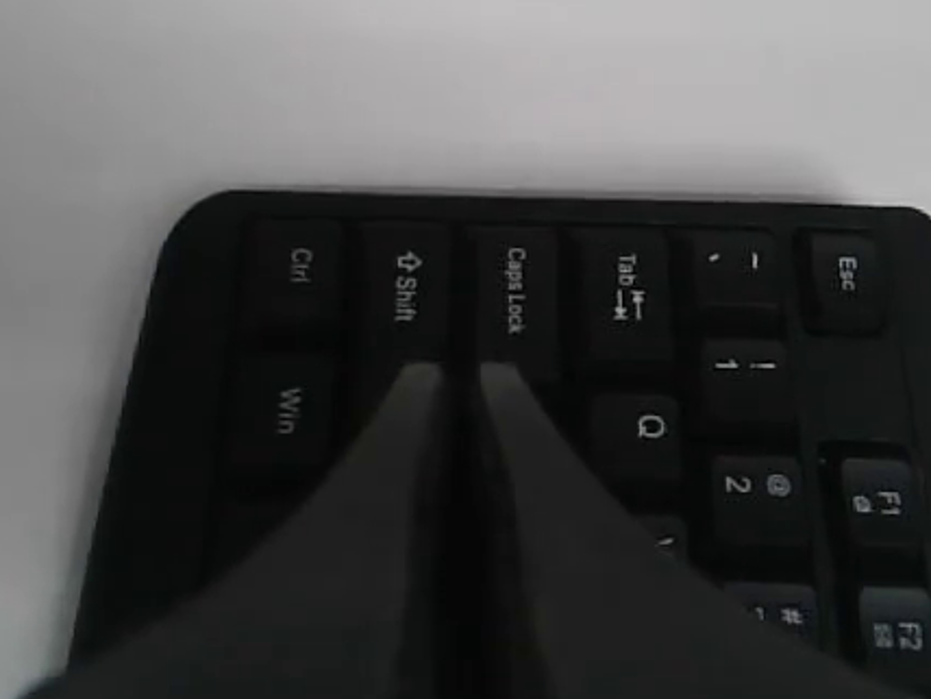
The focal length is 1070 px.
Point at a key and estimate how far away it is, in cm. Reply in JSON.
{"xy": [516, 258], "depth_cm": 18.4}
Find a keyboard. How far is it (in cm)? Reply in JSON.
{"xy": [747, 362], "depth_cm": 17.7}
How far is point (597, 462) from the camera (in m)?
0.170
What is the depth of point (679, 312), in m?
0.182
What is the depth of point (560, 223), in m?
0.191
